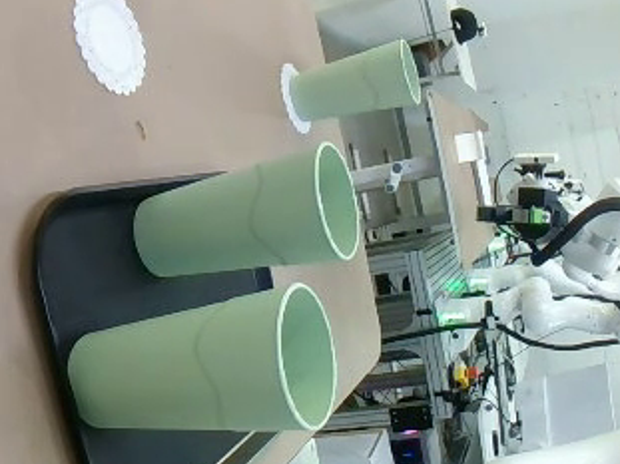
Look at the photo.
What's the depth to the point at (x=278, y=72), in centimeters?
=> ~95.0 cm.
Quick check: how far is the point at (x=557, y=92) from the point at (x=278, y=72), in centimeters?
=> ~394.0 cm.
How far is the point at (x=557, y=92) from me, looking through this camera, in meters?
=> ~4.463 m.
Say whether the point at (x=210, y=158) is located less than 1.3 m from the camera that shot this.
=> Yes.
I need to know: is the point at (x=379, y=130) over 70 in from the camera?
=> Yes.
